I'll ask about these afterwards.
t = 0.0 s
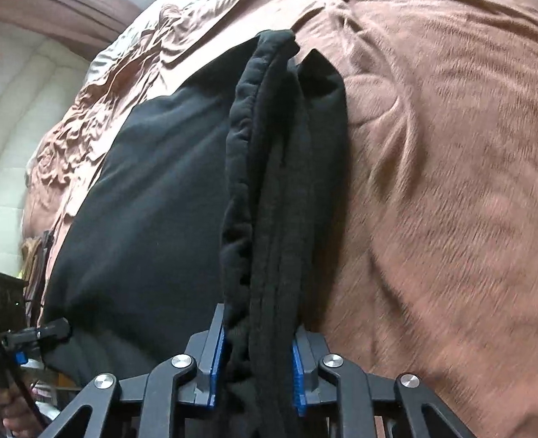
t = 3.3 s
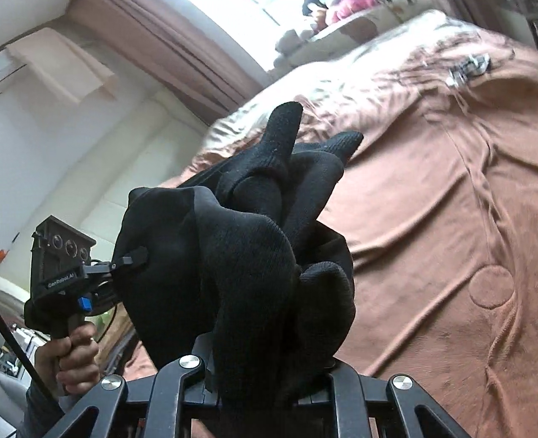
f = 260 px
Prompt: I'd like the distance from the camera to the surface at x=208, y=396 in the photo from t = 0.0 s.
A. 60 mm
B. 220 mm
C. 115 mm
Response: A. 60 mm

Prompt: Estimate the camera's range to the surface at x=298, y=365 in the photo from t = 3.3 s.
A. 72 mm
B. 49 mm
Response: A. 72 mm

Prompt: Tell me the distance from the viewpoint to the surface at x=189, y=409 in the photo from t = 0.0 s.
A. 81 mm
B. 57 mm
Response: B. 57 mm

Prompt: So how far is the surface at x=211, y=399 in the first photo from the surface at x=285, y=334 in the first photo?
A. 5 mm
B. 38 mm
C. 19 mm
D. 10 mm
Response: B. 38 mm

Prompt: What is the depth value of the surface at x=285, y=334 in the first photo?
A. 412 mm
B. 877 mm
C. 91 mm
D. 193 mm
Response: C. 91 mm

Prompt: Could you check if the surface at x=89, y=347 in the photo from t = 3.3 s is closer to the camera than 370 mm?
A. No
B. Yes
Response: B. Yes

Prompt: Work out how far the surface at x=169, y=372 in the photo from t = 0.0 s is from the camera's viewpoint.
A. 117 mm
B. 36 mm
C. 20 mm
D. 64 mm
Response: D. 64 mm

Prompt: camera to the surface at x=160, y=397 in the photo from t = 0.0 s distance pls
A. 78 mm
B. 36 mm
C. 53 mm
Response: C. 53 mm

